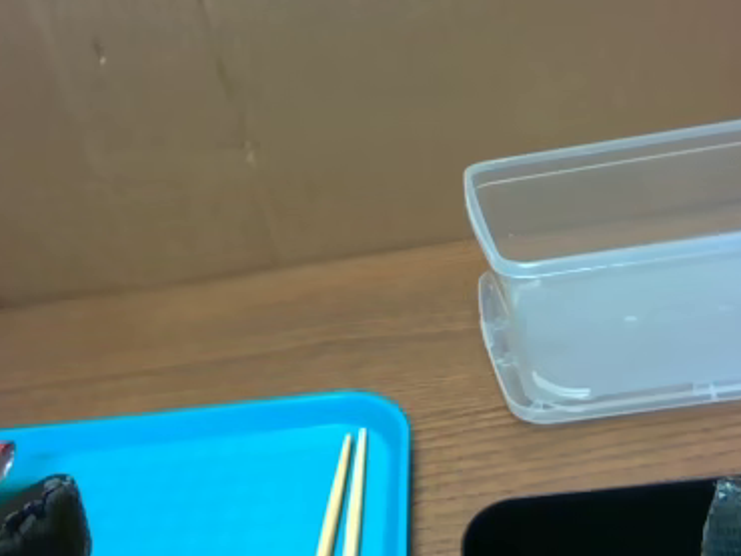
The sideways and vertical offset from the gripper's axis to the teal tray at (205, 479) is 113 millimeters left and 201 millimeters down.
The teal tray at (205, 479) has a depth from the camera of 386 millimeters.
